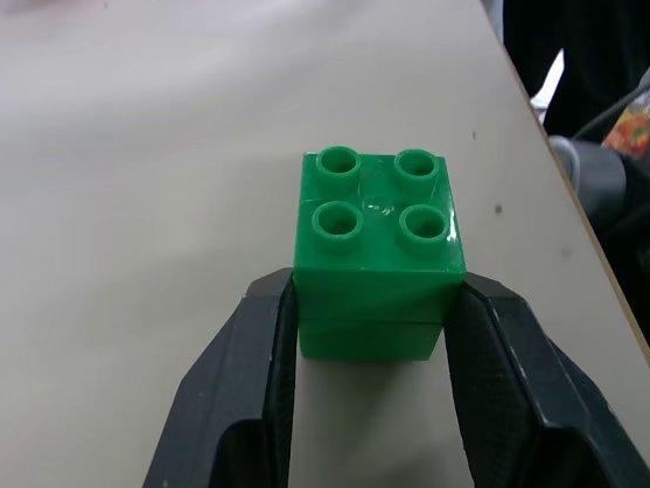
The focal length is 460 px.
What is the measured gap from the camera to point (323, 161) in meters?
0.10

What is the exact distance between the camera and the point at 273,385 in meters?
0.06

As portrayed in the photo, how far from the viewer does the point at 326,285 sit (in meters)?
0.09

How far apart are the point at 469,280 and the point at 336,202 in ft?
0.10

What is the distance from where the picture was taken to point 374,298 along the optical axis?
0.306 ft

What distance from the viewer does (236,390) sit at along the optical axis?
62mm

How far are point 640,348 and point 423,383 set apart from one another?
0.191 ft

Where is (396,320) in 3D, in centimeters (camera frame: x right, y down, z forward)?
(1.6, 1.7, 10.0)

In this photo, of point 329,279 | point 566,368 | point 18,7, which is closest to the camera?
point 566,368

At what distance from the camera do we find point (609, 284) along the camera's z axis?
125mm

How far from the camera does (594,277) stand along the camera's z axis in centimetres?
12.6

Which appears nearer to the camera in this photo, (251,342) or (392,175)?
(251,342)

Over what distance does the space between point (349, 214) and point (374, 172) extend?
1.7 centimetres

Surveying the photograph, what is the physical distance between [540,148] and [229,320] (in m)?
0.14

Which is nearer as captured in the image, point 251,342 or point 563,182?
point 251,342

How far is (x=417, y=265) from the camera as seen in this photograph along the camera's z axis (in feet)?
0.28

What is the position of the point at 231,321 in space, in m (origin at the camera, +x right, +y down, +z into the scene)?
(-0.015, 0.013, 0.075)

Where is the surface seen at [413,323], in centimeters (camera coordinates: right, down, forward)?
(1.9, 1.8, 10.0)

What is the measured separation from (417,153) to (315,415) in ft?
0.20

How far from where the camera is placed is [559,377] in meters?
0.06

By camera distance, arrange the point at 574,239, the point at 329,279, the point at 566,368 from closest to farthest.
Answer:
the point at 566,368 → the point at 329,279 → the point at 574,239
